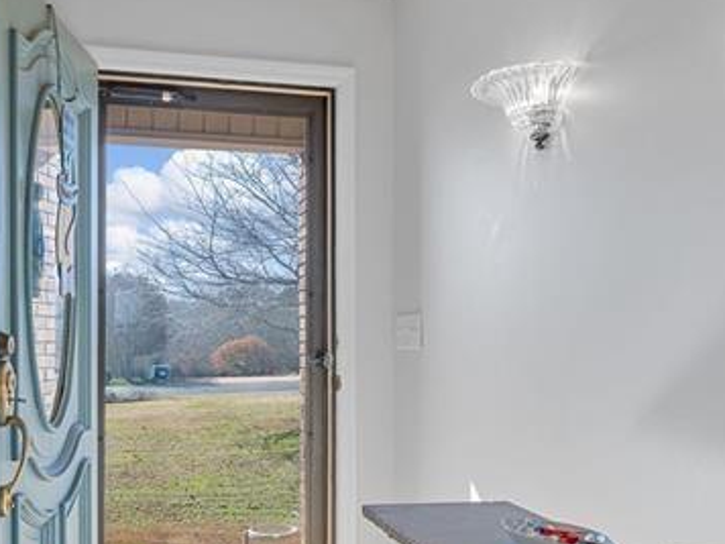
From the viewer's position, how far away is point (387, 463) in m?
3.23

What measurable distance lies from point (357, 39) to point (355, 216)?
726mm

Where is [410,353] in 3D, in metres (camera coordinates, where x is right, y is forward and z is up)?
(0.18, 3.07, -0.32)

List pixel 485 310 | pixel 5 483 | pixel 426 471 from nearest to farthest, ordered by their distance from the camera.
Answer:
1. pixel 5 483
2. pixel 485 310
3. pixel 426 471

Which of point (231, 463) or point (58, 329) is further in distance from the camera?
point (231, 463)

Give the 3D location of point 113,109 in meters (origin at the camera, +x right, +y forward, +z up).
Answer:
(-0.98, 3.18, 0.64)

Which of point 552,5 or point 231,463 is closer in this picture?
point 552,5

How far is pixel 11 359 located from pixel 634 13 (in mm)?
1758

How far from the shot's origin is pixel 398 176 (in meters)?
3.28

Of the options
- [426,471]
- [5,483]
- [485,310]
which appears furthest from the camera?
[426,471]

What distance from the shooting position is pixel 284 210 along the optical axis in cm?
333

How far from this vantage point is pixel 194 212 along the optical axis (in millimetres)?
3234

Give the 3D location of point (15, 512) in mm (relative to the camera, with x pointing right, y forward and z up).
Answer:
(-946, 2098, -653)

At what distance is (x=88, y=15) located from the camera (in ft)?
10.1

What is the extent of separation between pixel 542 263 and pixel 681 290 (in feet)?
1.80

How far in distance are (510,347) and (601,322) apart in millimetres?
452

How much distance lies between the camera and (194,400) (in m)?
3.17

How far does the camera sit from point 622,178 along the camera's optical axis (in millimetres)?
1835

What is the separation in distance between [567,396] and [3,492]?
4.80 ft

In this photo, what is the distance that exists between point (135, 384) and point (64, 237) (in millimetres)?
734

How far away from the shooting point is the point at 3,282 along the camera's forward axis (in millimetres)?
2077

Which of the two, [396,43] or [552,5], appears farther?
[396,43]

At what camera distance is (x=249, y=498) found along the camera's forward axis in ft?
10.5
